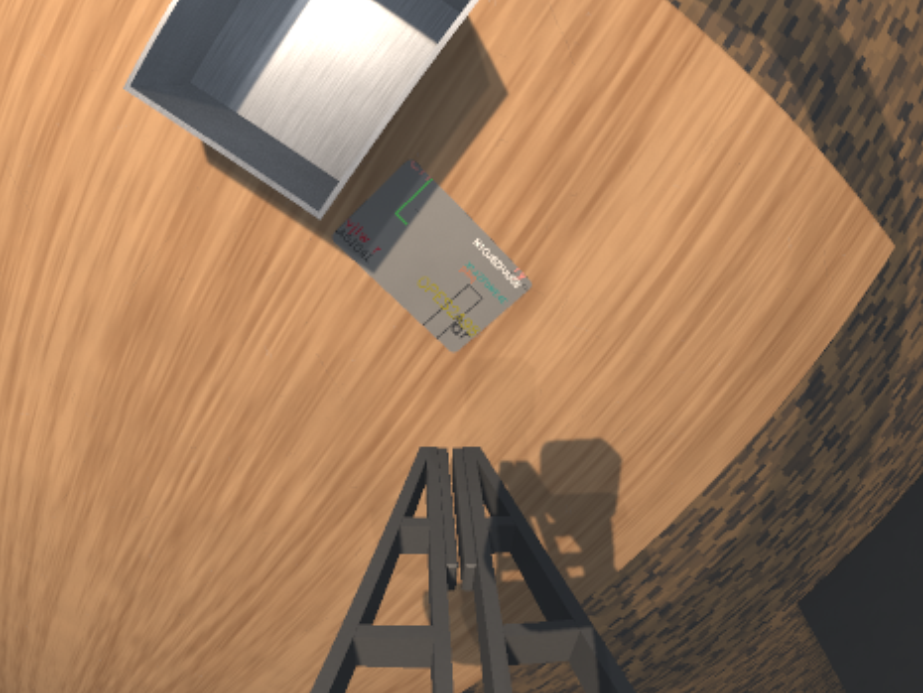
With a tolerance of 2 inches, is the gripper pointed at the bin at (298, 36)? Return a boolean.
false
Distance from the jaw tips to the bin along the approach axis? Round it. Tell me briefly.
Close to 6 inches.
Determine how far the end effector tips are from the card. Round it. Tell me briefly.
The fingertips are 6 inches from the card.
Tell me the sideways distance I'd have to cover to line up with pixel (298, 648). Round it. Tell me briefly.
Roughly 4 inches left for pixel (298, 648).
What left/right and up/down correction puts pixel (584, 560) dead ahead of the jaws? Round it. Tell me briefly.
Slide 4 inches right and 8 inches down.
After a 3.1 inches push forward along its pointing axis, is the end effector still shy of pixel (584, 560)? Return a boolean.
true
What lateral offset do the fingertips have to make up to be aligned with pixel (197, 626)? Round it. Tell me briefly.
7 inches left, approximately.
What's the along-axis gap between the gripper tips and pixel (298, 648)? Round it. Tell me briefly.
About 6 inches.
